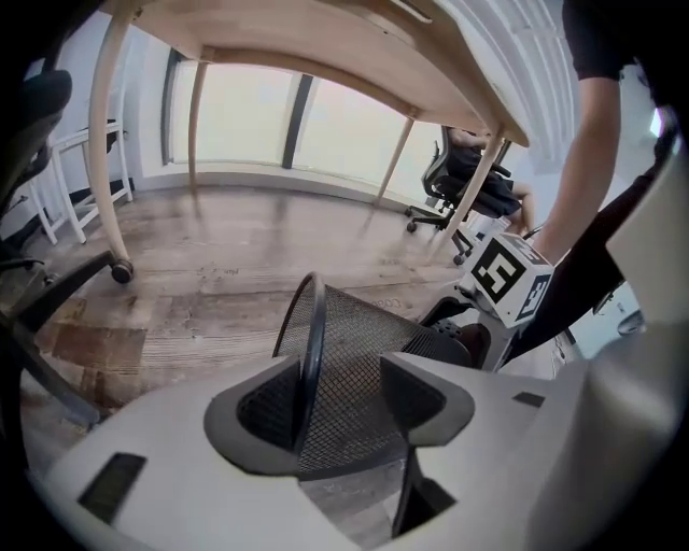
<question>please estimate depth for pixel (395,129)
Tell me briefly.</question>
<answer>Measured from the camera, pixel (395,129) is 1.052 m away.</answer>
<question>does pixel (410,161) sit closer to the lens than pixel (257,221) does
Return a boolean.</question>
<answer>False</answer>
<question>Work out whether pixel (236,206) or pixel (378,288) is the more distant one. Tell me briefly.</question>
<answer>Of pixel (236,206) and pixel (378,288), the more remote from the camera is pixel (236,206).</answer>
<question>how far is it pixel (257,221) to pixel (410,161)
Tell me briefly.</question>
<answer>The direct distance between pixel (257,221) and pixel (410,161) works out to 1.464 m.</answer>
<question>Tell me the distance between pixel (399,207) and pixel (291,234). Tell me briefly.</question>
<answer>distance from pixel (399,207) to pixel (291,234) is roughly 1.025 m</answer>
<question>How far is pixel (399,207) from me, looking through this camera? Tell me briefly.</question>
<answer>The estimated depth of pixel (399,207) from the camera is 1.253 m.</answer>
